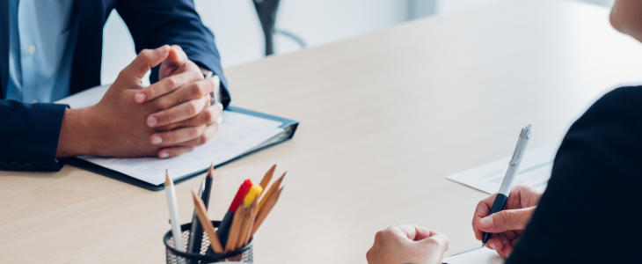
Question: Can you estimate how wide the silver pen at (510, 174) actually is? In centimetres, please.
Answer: Roughly 1.1cm

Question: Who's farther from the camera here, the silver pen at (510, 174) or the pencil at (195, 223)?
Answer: The silver pen

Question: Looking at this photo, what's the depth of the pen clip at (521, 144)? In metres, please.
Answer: Roughly 1.016m

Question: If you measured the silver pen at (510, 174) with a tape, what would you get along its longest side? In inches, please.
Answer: Roughly 5.8in

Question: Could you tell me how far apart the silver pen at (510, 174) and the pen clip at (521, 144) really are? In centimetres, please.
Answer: Roughly 4.0cm

